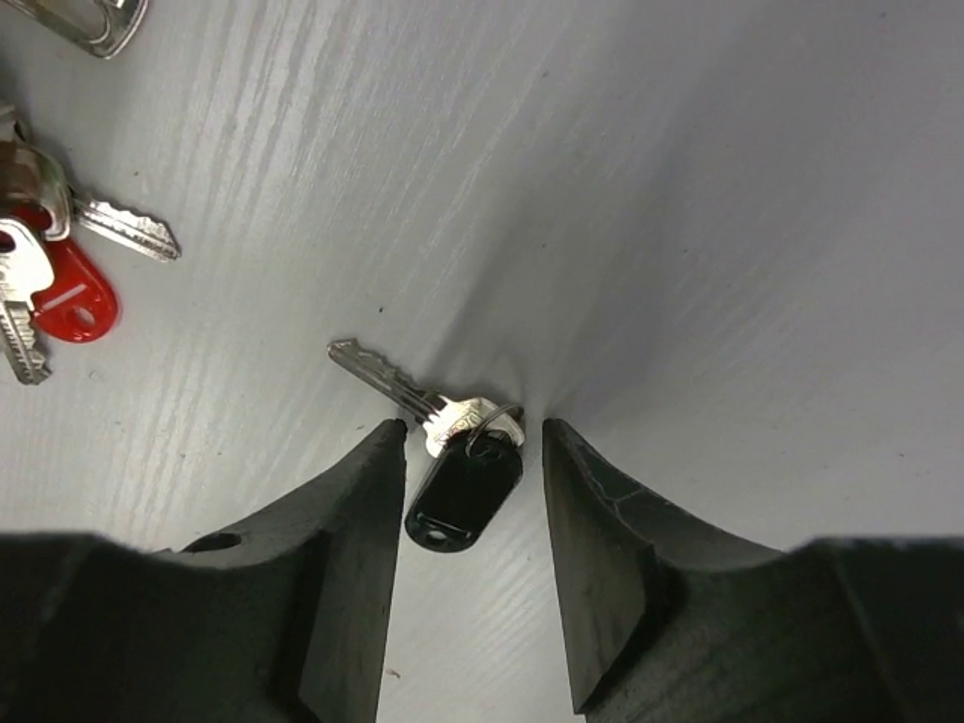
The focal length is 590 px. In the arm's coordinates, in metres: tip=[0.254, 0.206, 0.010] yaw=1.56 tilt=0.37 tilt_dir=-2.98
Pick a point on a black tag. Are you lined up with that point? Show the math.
Black tag: pixel (460, 490)
Where the gripper would land: (474, 430)
Gap right in the image: about -0.004 m
Gap up in the image: about -0.014 m
Image right, in the arm's axes = (cos(yaw), sin(yaw)) = (cos(1.56), sin(1.56)) = (0.011, 1.000)
Image up, in the arm's axes = (-sin(yaw), cos(yaw)) = (-1.000, 0.011)
Move = gap right * image right + gap up * image up = -0.004 * (0.011, 1.000) + (-0.014) * (-1.000, 0.011) = (0.014, -0.004) m
Goal = tip + move = (0.254, 0.206) + (0.014, -0.004) = (0.268, 0.202) m
Distance to move = sqrt(0.014^2 + (-0.004)^2) = 0.015 m
Lined up (within 0.02 m)? 0.015 < 0.02, so yes
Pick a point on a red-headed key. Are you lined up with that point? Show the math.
Red-headed key: pixel (68, 295)
Where the gripper would land: (474, 430)
Gap right in the image: about -0.094 m
Gap up in the image: about 0.035 m
Image right, in the arm's axes = (cos(yaw), sin(yaw)) = (cos(1.56), sin(1.56)) = (0.011, 1.000)
Image up, in the arm's axes = (-sin(yaw), cos(yaw)) = (-1.000, 0.011)
Move = gap right * image right + gap up * image up = -0.094 * (0.011, 1.000) + 0.035 * (-1.000, 0.011) = (-0.036, -0.094) m
Goal = tip + move = (0.254, 0.206) + (-0.036, -0.094) = (0.218, 0.112) m
Distance to move = sqrt((-0.036)^2 + (-0.094)^2) = 0.101 m
Lined up (within 0.02 m)? 0.101 >= 0.02, so no
